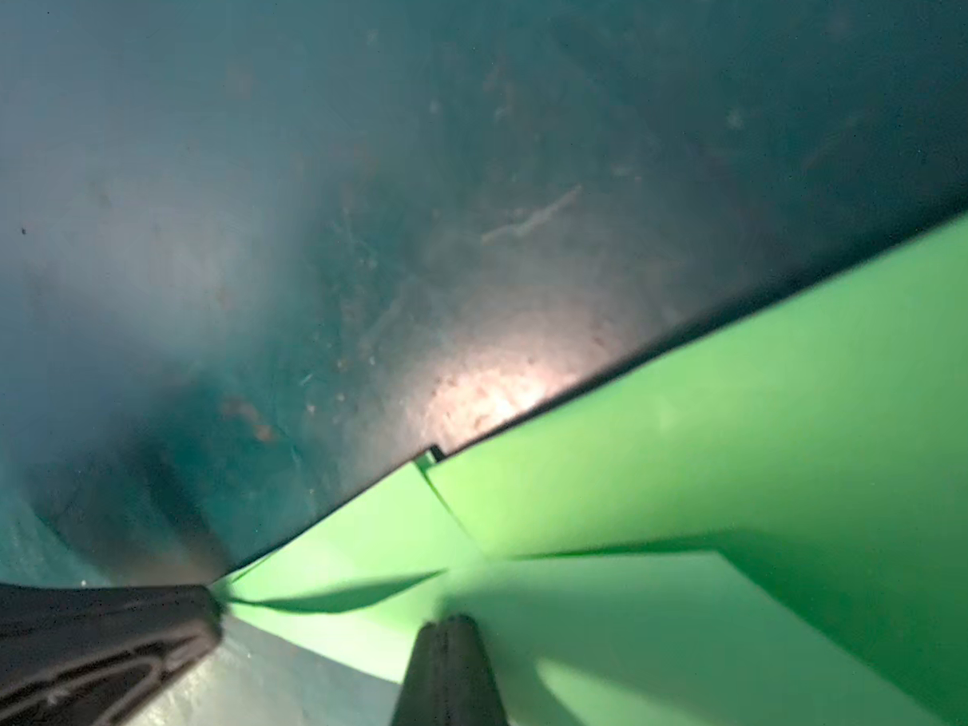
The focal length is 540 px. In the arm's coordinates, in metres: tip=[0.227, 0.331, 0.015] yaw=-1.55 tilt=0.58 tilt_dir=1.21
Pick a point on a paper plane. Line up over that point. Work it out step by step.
Paper plane: pixel (827, 441)
Where the gripper would land: (446, 630)
Gap right in the image ≈ 0.050 m
Gap up in the image ≈ 0.048 m
Image right, in the arm's axes = (cos(yaw), sin(yaw)) = (cos(-1.55), sin(-1.55)) = (0.021, -1.000)
Image up, in the arm's axes = (-sin(yaw), cos(yaw)) = (1.000, 0.021)
Move = gap right * image right + gap up * image up = 0.050 * (0.021, -1.000) + 0.048 * (1.000, 0.021) = (0.049, -0.049) m
Target = tip + move = (0.227, 0.331) + (0.049, -0.049) = (0.276, 0.282) m
Distance to move = sqrt(0.049^2 + (-0.049)^2) = 0.069 m
Already lined up (within 0.02 m)? 0.069 >= 0.02, so no
